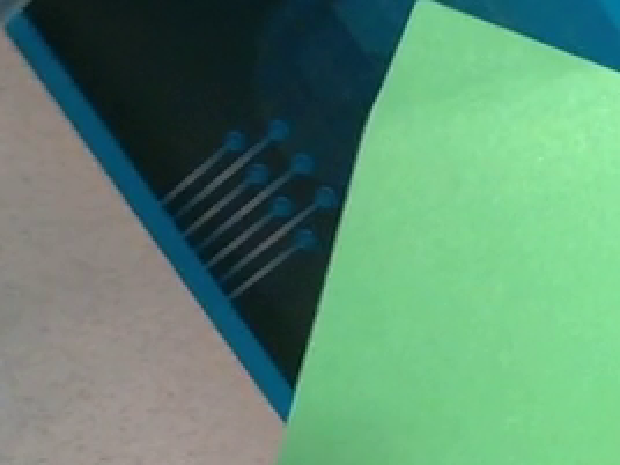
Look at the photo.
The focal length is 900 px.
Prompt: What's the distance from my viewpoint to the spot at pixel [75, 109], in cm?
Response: 87.6 centimeters from the camera.

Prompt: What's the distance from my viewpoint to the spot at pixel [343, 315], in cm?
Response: 10.7 centimeters from the camera.

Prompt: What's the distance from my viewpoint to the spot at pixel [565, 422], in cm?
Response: 14.9 centimeters from the camera.

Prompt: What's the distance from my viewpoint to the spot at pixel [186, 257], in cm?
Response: 85.6 centimeters from the camera.

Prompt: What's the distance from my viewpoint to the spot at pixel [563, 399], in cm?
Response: 14.6 centimeters from the camera.

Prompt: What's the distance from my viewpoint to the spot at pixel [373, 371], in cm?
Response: 11.3 centimeters from the camera.

